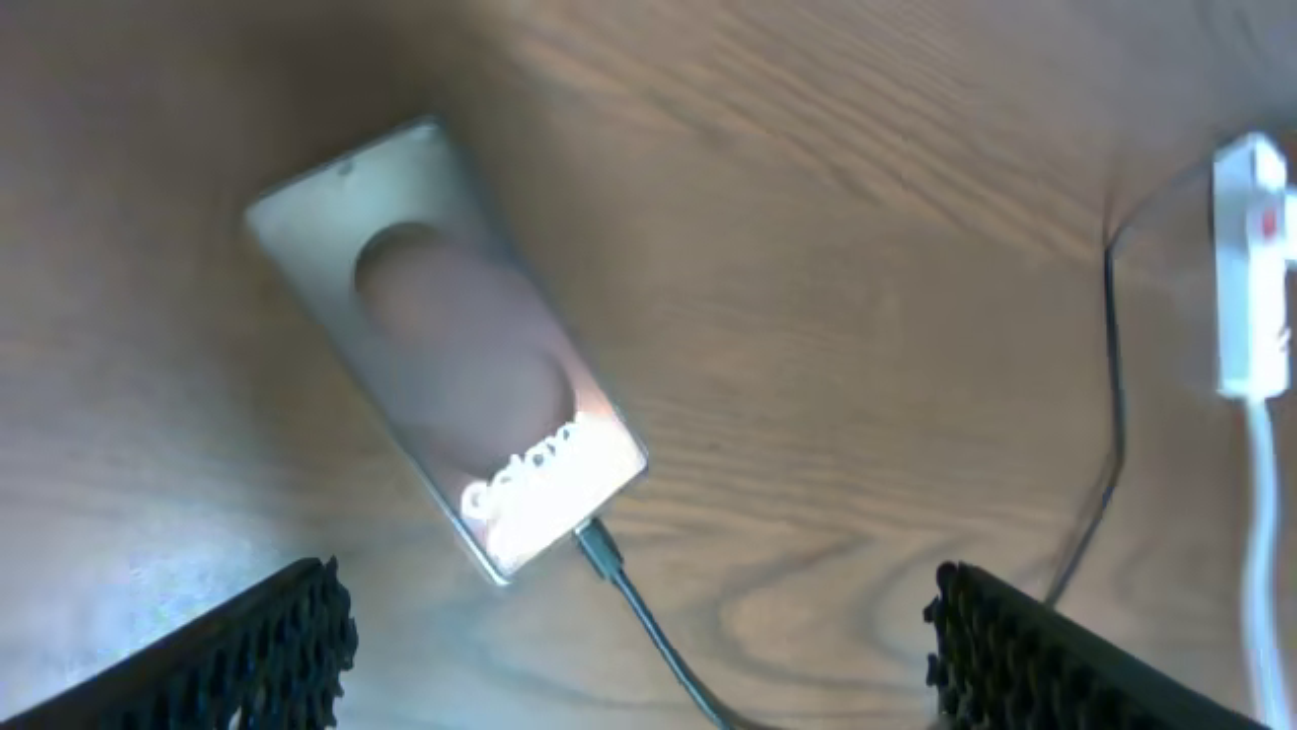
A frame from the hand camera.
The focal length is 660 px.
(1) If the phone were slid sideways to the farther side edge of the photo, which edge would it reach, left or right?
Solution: right
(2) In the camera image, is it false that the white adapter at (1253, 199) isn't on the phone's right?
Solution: yes
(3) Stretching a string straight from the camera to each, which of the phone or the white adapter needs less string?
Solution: the phone
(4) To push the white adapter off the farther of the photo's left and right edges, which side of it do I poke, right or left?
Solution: right
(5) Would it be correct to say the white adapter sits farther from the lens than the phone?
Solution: yes
